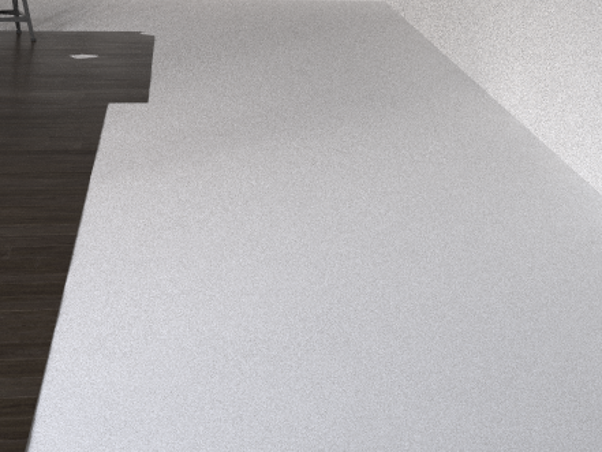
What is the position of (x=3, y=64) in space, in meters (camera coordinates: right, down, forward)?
(-1.69, -0.92, 6.97)

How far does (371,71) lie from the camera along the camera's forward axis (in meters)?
7.03

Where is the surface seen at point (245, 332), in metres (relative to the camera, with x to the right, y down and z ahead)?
(-0.16, 0.30, 3.53)

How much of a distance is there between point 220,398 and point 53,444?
17.0 inches

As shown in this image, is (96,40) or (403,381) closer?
(403,381)

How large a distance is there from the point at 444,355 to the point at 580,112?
6.53 feet

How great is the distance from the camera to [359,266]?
4.03m

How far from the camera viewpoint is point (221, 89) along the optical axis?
6.50 m

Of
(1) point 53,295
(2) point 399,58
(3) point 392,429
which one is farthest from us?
(2) point 399,58

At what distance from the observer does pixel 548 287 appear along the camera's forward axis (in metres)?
3.87

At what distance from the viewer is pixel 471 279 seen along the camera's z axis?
393cm

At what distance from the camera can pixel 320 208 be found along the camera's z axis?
15.1ft

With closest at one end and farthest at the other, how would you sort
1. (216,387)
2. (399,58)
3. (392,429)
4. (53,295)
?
1. (392,429)
2. (216,387)
3. (53,295)
4. (399,58)

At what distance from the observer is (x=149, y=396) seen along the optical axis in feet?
10.4

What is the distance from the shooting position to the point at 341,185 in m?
4.89

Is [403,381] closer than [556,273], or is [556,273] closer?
[403,381]

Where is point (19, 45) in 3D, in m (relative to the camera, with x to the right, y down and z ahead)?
(-1.73, -1.11, 7.53)

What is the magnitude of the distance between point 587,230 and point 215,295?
1.46m

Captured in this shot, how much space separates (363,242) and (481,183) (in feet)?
2.91

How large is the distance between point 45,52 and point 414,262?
397 centimetres

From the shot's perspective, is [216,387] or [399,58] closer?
[216,387]

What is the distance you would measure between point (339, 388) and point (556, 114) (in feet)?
8.41

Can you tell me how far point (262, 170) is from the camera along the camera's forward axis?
507 cm
